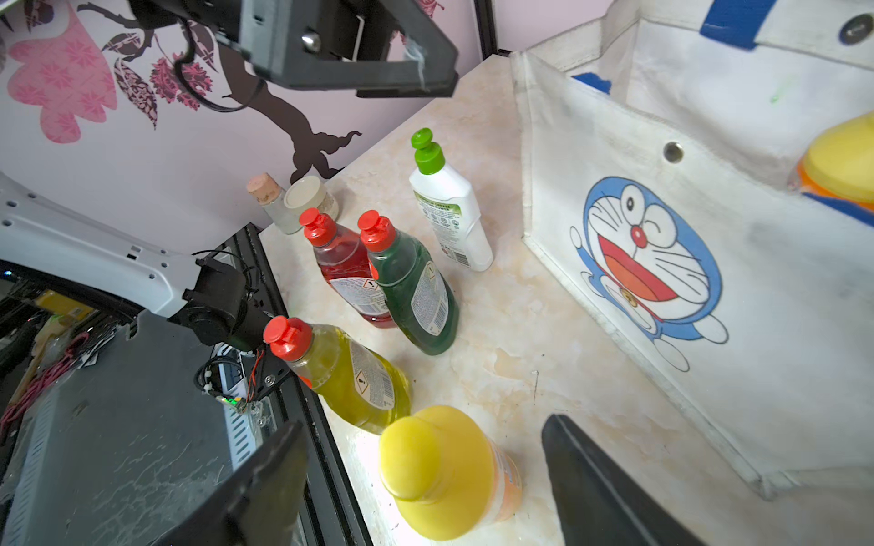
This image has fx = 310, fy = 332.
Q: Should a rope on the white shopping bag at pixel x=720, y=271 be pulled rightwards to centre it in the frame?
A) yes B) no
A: B) no
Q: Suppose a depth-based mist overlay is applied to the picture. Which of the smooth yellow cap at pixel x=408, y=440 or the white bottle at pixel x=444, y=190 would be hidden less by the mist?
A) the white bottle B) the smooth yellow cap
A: B) the smooth yellow cap
